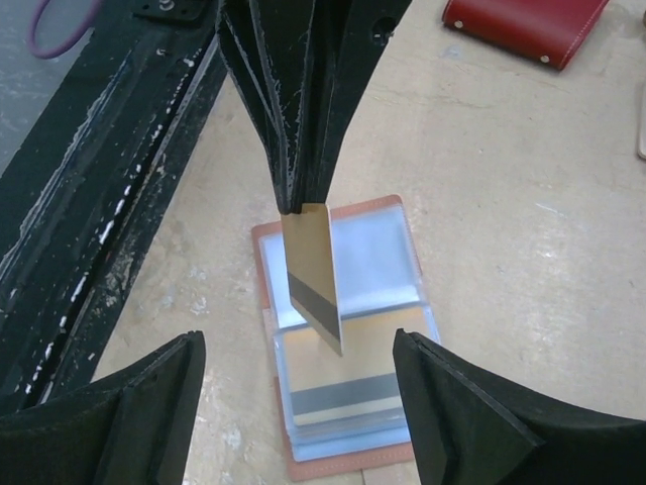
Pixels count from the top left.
Question: what is distance of the black rail located at column 72, row 232 to the camera
Measure in millimetres. Tell me briefly.
Answer: Close to 319 mm.

Question: what is distance of point column 358, row 130 to the camera
Measure in millimetres. Tell me briefly.
Answer: Close to 339 mm.

Question: what is distance of point column 427, row 459 to the camera
Measure in millimetres. Tell me briefly.
Answer: Close to 110 mm.

